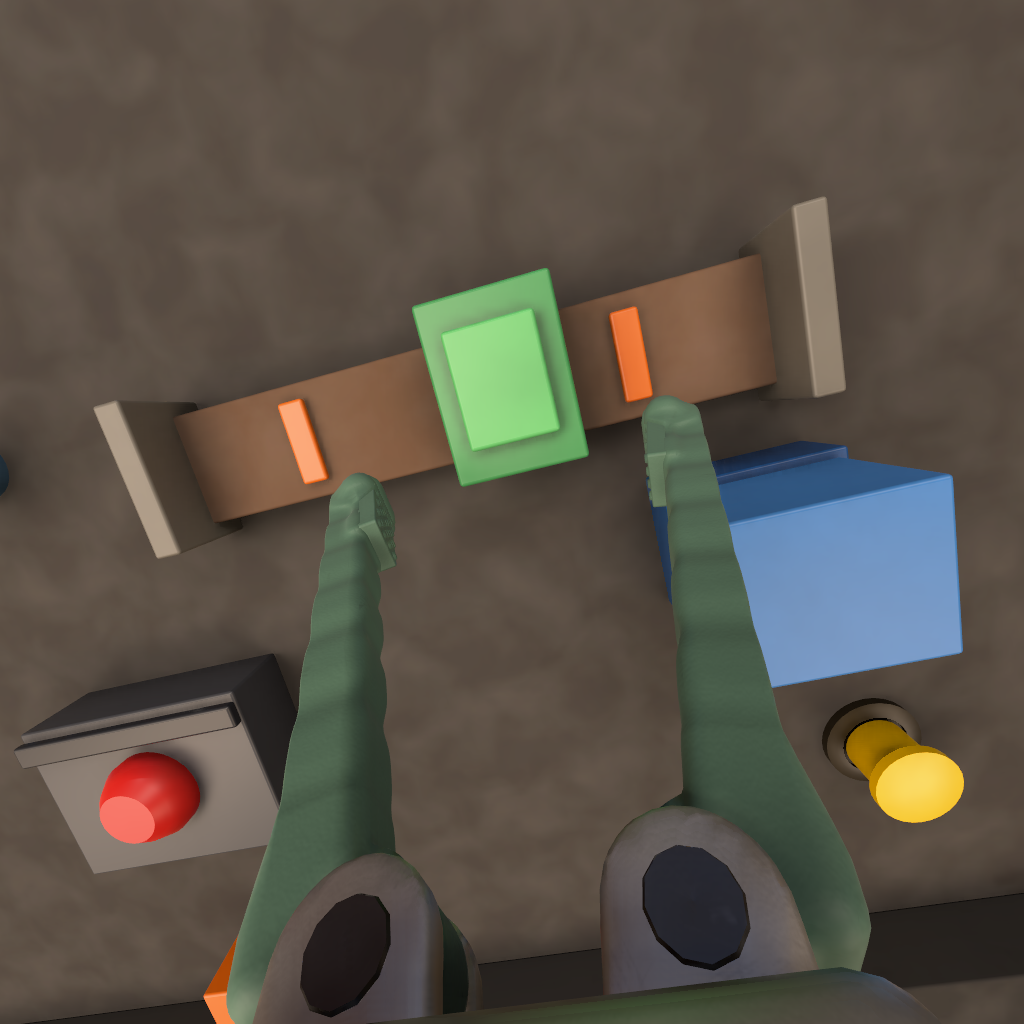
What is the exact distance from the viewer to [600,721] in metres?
0.341

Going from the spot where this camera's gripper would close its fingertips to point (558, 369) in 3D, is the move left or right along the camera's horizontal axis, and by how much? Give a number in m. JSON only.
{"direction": "right", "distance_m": 0.022}

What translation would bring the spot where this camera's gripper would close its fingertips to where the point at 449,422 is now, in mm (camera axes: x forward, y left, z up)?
(50, 30, 26)

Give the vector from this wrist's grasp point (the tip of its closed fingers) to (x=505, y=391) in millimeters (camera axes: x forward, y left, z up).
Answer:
(39, 3, 38)

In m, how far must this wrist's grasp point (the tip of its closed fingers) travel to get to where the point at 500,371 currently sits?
0.060

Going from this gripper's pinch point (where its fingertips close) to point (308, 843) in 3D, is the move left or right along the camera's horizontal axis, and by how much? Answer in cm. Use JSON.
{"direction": "left", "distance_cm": 2.6}

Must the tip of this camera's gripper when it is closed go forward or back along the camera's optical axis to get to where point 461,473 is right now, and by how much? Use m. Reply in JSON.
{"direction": "forward", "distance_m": 0.055}

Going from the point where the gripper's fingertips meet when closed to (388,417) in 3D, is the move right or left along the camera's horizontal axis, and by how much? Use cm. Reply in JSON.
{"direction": "left", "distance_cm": 7.4}

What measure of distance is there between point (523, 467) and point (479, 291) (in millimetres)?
83

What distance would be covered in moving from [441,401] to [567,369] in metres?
0.062

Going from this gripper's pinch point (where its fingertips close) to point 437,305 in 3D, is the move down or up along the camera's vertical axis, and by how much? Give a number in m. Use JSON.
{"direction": "up", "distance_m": 0.078}

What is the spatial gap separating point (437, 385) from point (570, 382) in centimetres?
6.3

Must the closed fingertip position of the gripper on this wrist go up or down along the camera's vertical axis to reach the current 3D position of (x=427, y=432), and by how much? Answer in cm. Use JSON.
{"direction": "up", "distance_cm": 3.0}

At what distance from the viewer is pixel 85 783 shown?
1.039 ft

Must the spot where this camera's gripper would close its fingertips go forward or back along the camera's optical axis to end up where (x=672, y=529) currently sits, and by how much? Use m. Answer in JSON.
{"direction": "back", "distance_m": 0.073}

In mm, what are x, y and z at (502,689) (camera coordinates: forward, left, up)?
(340, 7, -132)

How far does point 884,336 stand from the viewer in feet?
0.902

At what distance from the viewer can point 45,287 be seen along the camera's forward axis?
0.968ft

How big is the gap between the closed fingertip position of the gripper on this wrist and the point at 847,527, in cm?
13.9

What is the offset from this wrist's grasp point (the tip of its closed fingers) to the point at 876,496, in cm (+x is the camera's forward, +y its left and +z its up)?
(1.0, -14.6, -1.2)
